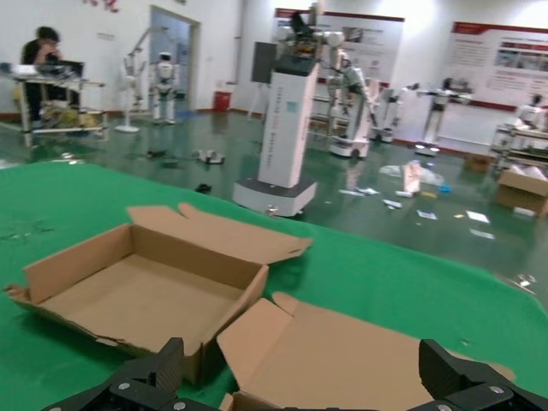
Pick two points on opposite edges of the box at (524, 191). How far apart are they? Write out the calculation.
Physical size ≈ 36.3 cm
Edge pixels: (520, 207), (528, 176)
Size in pixels = √((528 − 520)² + (207 − 176)²) = 32 px
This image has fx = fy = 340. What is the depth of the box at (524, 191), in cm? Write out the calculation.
Distance from the camera = focal length × physical size / size in pixels = 340 × 36.3 / 32 = 385.7 cm
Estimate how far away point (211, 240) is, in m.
0.604
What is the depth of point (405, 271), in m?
0.639
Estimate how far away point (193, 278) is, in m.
0.523
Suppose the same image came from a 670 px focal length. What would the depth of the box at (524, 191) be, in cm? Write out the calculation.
Distance from the camera = focal length × physical size / size in pixels = 670 × 36.3 / 32 = 760.0 cm
